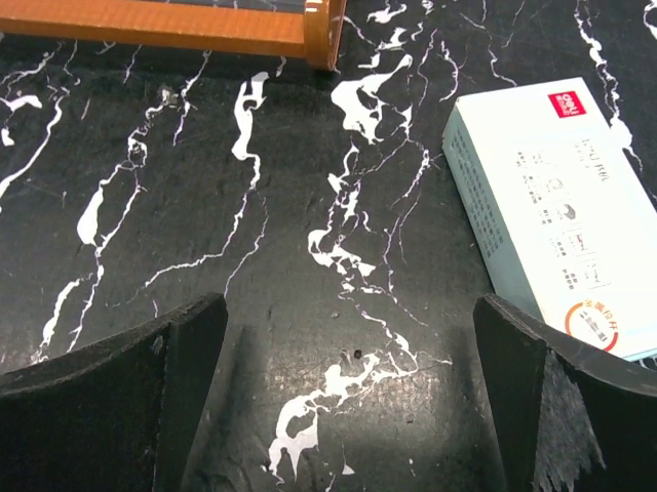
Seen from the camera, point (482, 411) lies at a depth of 15.7 centimetres.
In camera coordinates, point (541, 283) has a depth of 14.4 centimetres.
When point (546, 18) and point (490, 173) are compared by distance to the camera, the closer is point (490, 173).
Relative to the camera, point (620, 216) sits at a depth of 15.0 centimetres.
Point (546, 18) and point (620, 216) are 14.4 centimetres apart.
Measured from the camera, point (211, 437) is 16.1 centimetres away.
